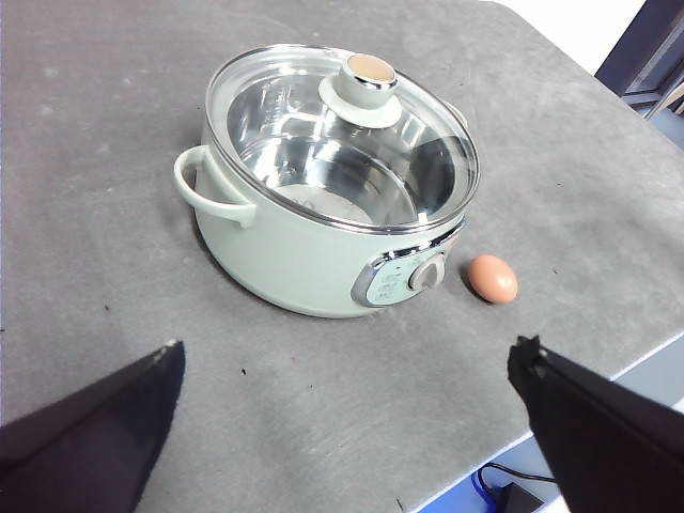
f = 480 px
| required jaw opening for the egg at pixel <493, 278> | 2.2 in |
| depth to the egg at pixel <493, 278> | 19.8 in |
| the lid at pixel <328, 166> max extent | 9.4 in |
